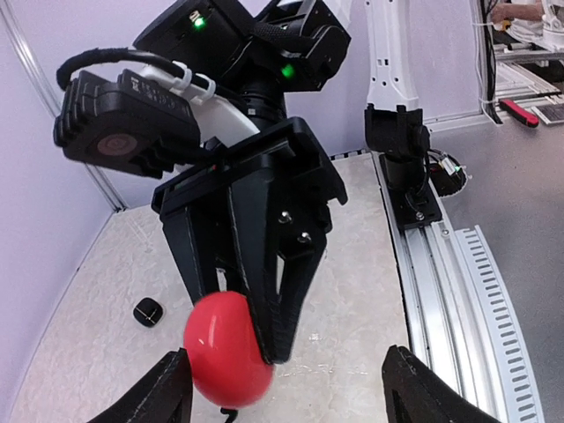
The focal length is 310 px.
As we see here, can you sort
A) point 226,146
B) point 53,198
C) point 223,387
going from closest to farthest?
1. point 223,387
2. point 226,146
3. point 53,198

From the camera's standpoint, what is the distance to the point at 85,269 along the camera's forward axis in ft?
2.089

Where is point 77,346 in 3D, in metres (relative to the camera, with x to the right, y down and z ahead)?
(-0.382, 0.250, 0.453)

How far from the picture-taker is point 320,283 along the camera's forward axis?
1.352ft

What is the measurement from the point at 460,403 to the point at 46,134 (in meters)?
0.921

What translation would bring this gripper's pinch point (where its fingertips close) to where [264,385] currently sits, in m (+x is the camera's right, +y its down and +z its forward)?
(-0.008, 0.017, 0.014)

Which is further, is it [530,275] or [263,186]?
[530,275]

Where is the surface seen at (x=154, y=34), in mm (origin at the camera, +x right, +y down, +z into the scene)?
(-78, -108, 157)

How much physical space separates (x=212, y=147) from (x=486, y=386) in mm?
326

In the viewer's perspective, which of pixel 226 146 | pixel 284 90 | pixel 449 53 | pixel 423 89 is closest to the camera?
pixel 226 146

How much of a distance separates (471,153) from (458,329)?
346mm

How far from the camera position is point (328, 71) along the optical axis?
0.224 meters

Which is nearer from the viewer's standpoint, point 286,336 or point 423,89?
point 286,336

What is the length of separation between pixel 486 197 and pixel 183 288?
0.507 m

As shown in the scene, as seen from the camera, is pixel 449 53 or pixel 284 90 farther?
pixel 449 53

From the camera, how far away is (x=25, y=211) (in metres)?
0.560

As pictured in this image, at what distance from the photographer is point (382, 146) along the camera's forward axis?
0.423m

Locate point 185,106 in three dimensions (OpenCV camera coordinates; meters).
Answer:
(-0.038, -0.041, 0.113)

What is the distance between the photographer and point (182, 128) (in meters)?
0.107

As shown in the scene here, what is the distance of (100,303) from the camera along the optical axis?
526 mm

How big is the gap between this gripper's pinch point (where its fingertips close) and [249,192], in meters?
0.071

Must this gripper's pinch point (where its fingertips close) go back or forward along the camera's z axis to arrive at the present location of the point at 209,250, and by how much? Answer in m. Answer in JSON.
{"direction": "forward", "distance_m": 0.051}

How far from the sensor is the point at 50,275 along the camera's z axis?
597 millimetres

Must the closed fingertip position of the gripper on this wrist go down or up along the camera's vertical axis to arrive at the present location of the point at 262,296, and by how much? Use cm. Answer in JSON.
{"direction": "up", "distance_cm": 1.8}

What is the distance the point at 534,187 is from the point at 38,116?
109.0 cm

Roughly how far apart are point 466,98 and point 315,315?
0.565 m

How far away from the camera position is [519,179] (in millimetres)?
408
